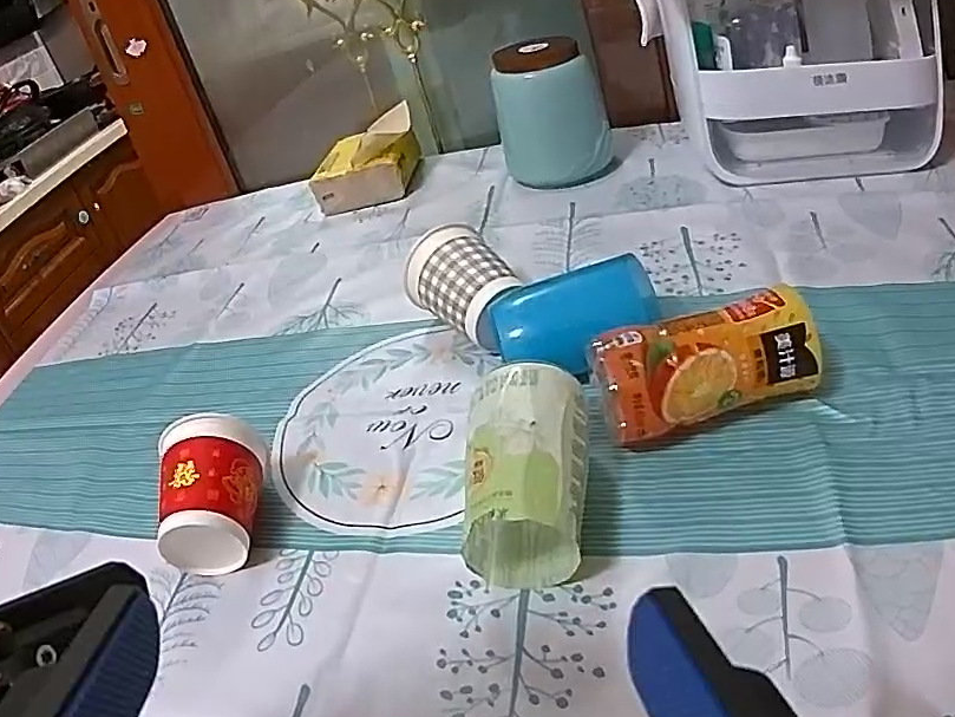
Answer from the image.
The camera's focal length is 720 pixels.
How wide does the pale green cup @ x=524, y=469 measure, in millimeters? ~58 millimeters
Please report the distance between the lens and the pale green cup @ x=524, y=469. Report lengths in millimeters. ~328 millimeters
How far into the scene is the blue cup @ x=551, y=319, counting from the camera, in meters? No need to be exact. ~0.43 meters
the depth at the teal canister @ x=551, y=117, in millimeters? ~638 millimeters
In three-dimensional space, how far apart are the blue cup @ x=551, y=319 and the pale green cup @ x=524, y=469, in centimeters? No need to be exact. ~13 centimeters
